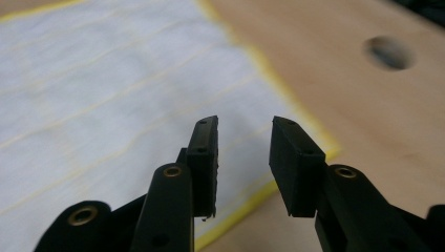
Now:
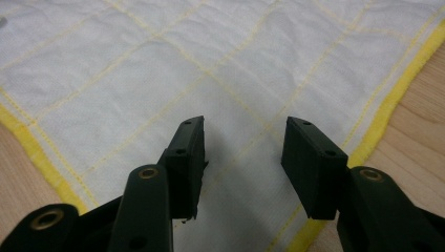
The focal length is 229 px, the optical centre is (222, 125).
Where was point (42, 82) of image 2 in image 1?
out of view
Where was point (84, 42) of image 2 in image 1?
out of view
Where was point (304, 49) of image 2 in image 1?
hidden
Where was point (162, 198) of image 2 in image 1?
on the gripper
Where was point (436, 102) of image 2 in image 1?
out of view
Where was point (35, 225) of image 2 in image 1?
on the gripper
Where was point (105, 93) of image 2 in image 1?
out of view
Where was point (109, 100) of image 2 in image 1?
out of view
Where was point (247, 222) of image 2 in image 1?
out of view
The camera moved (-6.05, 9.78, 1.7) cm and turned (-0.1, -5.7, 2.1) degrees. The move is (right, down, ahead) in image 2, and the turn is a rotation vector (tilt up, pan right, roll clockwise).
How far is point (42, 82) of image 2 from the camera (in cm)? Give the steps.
Match in image 1: out of view, so can't triangulate
Depth ≈ 13.3 cm
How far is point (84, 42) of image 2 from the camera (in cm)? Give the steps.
Match in image 1: out of view, so can't triangulate
Depth ≈ 14.7 cm
